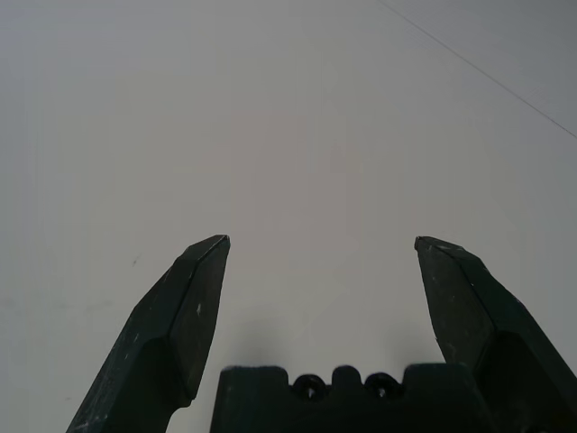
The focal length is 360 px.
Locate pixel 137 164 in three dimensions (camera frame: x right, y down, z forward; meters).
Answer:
(-0.086, -0.031, 0.210)

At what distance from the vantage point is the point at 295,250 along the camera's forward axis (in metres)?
0.19

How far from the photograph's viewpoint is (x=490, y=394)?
8.1 cm

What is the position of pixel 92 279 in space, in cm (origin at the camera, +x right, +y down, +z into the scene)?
(-8.7, 2.8, 16.2)

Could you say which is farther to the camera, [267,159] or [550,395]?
[267,159]

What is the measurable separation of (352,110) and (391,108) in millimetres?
42

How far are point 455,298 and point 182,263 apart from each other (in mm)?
75

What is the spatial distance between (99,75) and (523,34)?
58.4 cm

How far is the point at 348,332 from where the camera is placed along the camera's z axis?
0.17 meters

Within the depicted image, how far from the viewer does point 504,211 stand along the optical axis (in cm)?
25.6

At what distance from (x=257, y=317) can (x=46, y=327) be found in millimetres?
88

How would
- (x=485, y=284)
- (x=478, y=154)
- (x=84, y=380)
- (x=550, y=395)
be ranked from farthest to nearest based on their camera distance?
1. (x=478, y=154)
2. (x=84, y=380)
3. (x=485, y=284)
4. (x=550, y=395)

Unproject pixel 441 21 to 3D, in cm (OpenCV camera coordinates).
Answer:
(21.6, -27.0, 48.4)

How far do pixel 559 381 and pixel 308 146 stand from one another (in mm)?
200

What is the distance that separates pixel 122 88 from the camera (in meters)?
0.25

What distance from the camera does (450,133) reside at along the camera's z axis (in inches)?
12.11

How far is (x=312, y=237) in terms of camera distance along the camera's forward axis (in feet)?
0.66

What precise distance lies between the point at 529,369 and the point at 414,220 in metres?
0.17

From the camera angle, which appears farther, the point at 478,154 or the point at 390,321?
the point at 478,154

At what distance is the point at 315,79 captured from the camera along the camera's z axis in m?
0.31

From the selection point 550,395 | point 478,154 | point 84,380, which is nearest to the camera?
point 550,395

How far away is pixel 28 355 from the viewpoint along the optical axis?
0.451 feet

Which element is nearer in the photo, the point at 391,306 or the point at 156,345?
the point at 156,345
